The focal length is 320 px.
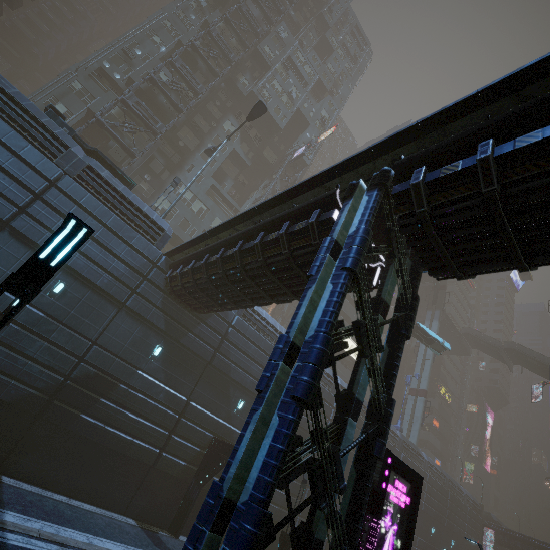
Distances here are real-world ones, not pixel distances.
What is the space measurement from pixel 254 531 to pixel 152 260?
1562 cm

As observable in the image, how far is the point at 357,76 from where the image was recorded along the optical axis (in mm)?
66675

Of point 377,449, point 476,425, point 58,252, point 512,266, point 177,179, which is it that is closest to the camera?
point 58,252

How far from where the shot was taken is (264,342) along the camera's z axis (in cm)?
2216

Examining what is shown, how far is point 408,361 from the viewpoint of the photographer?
198 feet

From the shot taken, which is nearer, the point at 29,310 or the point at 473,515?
the point at 29,310

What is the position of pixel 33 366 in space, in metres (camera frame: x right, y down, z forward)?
(-10.45, 4.01, 13.61)

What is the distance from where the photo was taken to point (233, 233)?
14352mm

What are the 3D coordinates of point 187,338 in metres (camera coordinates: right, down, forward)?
(-5.09, 3.75, 18.45)

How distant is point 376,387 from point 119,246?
14790mm

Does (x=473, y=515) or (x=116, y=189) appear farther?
(x=473, y=515)

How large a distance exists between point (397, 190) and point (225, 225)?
807 cm

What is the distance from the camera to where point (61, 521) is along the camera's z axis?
1102cm

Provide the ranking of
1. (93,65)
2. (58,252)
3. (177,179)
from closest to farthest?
(58,252) → (177,179) → (93,65)

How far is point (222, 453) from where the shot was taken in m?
17.1

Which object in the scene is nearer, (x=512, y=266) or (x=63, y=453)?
(x=512, y=266)

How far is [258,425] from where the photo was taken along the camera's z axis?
577 centimetres

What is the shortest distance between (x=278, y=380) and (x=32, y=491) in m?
13.3

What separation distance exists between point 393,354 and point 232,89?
4416cm

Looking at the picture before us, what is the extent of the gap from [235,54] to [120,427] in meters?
45.1

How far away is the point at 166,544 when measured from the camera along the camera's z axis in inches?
551

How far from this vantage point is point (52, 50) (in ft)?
189

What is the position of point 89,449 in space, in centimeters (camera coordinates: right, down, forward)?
(-868, 820, 1458)
